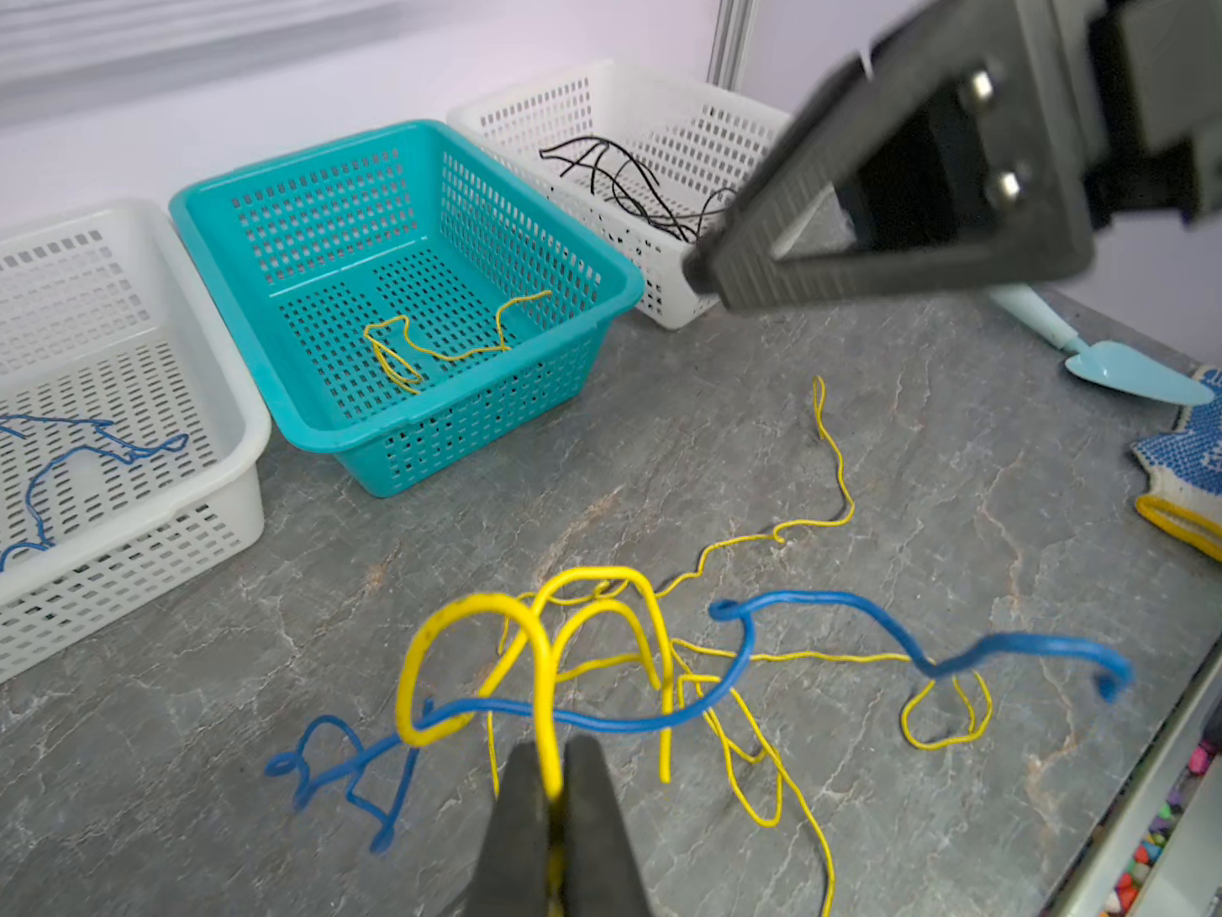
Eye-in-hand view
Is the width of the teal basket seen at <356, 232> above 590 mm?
No.
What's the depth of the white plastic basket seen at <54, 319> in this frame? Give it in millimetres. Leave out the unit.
487
